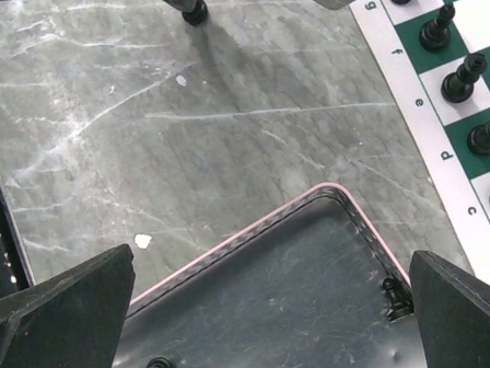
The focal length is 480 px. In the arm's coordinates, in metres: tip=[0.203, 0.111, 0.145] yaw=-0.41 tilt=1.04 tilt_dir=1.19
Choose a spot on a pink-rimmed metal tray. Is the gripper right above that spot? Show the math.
Pink-rimmed metal tray: at (253, 242)
Where the gripper would land: (291, 271)
Gap right in the image ≈ -0.022 m
Gap up in the image ≈ 0.016 m
Image right, in the arm's axes = (cos(yaw), sin(yaw)) = (cos(-0.41), sin(-0.41)) = (0.917, -0.399)
Image up, in the arm's axes = (-sin(yaw), cos(yaw)) = (0.399, 0.917)
Move = gap right × image right + gap up × image up = -0.022 × (0.917, -0.399) + 0.016 × (0.399, 0.917) = (-0.014, 0.023) m
New position = tip + move = (0.203, 0.111) + (-0.014, 0.023) = (0.189, 0.134) m
Distance to move = √((-0.014)² + 0.023²) = 0.027 m
Lined up (within 0.02 m)? 0.027 ≥ 0.02, so no
